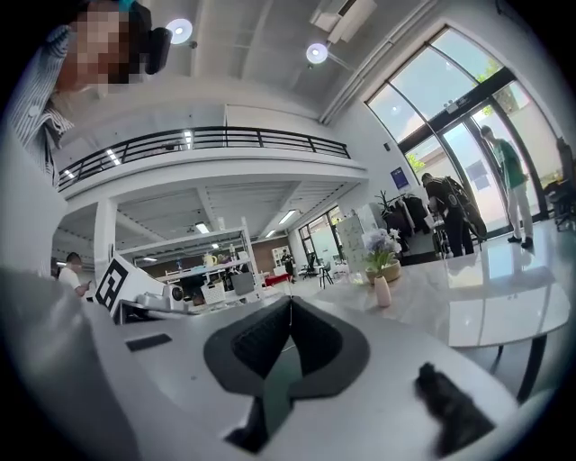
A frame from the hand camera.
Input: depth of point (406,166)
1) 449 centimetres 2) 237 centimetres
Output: 2) 237 centimetres
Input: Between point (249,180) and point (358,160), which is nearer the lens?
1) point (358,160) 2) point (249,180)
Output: 2) point (249,180)
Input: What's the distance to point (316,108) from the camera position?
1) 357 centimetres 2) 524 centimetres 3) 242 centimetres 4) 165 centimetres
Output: 1) 357 centimetres
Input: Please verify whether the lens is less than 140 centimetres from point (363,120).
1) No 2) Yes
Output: 1) No
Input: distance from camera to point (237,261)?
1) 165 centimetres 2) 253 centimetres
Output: 1) 165 centimetres
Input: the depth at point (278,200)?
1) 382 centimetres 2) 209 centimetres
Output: 1) 382 centimetres
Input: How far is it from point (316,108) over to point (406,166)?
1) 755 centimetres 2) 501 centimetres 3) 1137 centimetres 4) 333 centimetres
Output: 4) 333 centimetres
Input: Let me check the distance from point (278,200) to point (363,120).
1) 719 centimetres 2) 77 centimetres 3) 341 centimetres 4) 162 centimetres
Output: 3) 341 centimetres
